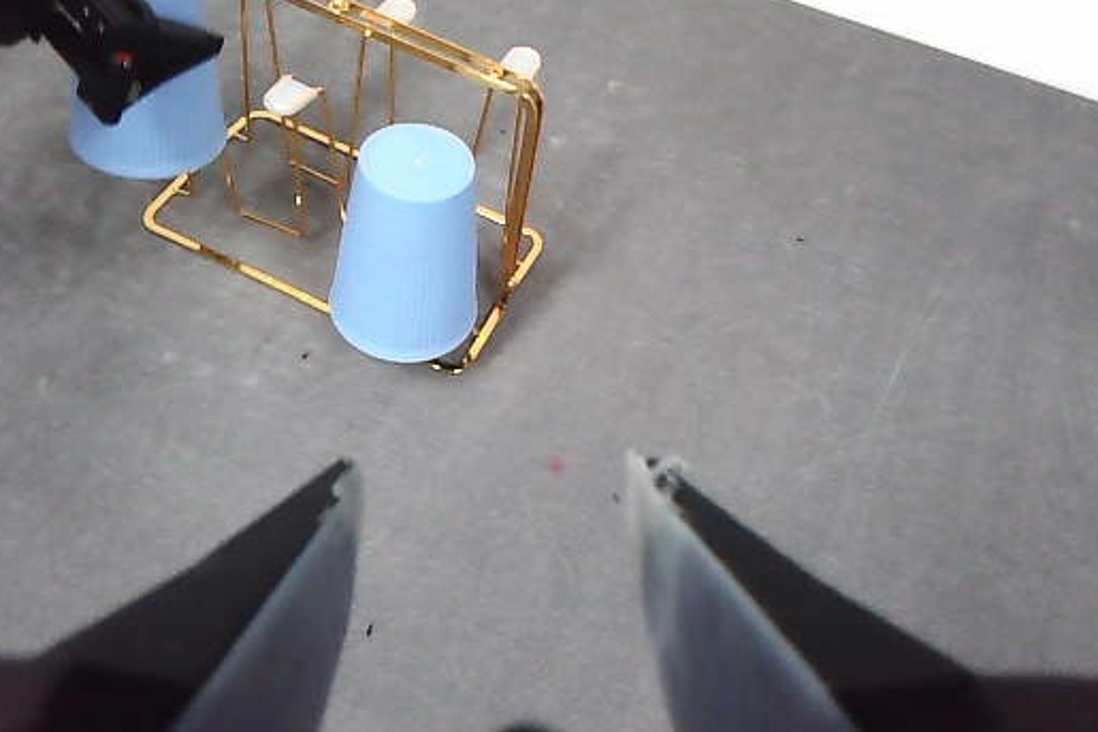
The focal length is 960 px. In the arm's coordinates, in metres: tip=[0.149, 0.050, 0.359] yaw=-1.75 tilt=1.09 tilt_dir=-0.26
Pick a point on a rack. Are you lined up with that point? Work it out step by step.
Rack: pixel (527, 150)
Spot straight below the gripper: below the image
Offset right in the image ≈ 0.040 m
Offset up in the image ≈ 0.314 m
Image right, in the arm's axes = (cos(yaw), sin(yaw)) = (cos(-1.75), sin(-1.75)) = (-0.178, -0.984)
Image up, in the arm's axes = (-sin(yaw), cos(yaw)) = (0.984, -0.178)
Move = offset right * image right + offset up * image up = 0.040 * (-0.178, -0.984) + 0.314 * (0.984, -0.178) = (0.302, -0.095) m
Goal = tip + move = (0.149, 0.050) + (0.302, -0.095) = (0.451, -0.045) m
Length of the move = sqrt(0.302^2 + (-0.095)^2) = 0.317 m
Lined up (within 0.02 m)? 0.317 >= 0.02, so no
